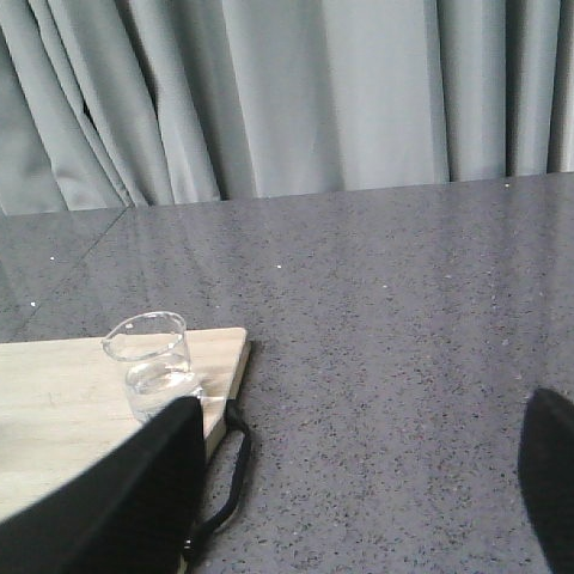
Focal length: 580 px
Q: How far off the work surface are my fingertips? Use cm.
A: 19.2 centimetres
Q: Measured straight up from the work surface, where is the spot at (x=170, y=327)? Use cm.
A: 7.3 centimetres
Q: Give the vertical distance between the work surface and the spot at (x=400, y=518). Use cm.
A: 0.0 centimetres
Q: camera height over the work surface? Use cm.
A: 27.8 centimetres
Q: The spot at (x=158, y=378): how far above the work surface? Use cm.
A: 5.4 centimetres
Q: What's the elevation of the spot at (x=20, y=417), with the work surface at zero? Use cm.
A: 1.8 centimetres
